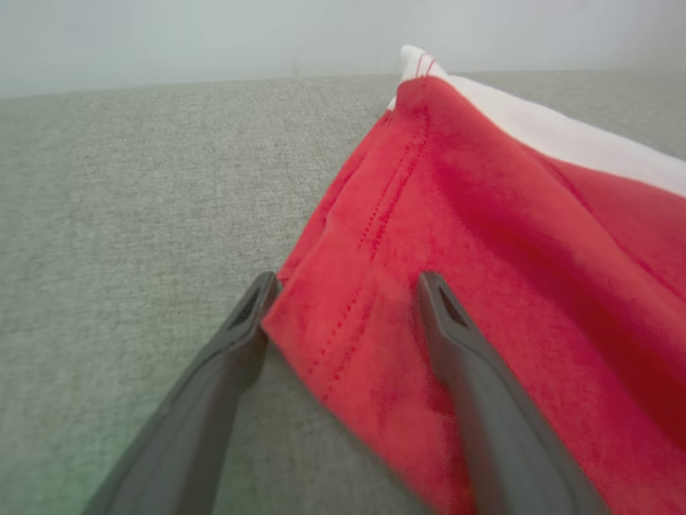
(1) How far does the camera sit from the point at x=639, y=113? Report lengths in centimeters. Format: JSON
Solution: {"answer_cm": 18.5}
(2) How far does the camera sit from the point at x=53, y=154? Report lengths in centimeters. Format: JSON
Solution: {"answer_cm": 11.5}
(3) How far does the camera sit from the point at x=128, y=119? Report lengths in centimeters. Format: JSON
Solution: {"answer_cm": 12.9}
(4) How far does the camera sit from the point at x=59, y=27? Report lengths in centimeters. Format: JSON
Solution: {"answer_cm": 20.2}
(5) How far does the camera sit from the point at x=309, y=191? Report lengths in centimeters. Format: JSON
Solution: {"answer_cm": 11.9}
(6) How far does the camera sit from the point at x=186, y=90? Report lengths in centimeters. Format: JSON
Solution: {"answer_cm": 14.4}
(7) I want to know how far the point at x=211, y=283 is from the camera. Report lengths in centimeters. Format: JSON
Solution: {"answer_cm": 9.5}
